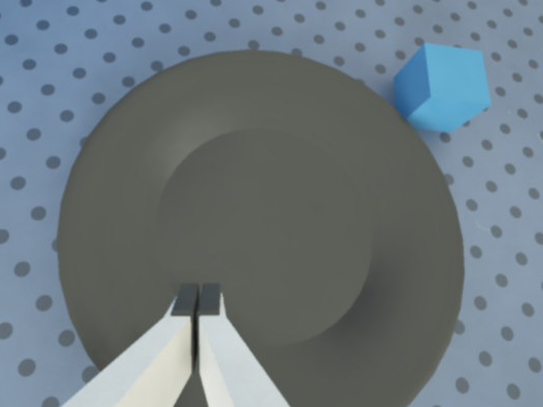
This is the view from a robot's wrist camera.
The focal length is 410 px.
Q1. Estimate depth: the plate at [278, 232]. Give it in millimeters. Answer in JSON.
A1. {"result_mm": 221}

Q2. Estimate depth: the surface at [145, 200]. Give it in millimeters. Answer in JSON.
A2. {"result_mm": 206}

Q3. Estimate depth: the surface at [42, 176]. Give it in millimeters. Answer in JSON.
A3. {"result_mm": 204}

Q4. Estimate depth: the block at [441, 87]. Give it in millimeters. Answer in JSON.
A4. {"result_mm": 232}

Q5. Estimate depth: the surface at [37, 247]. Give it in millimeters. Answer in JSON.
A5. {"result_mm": 195}

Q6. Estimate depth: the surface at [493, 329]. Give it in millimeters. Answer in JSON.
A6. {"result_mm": 237}

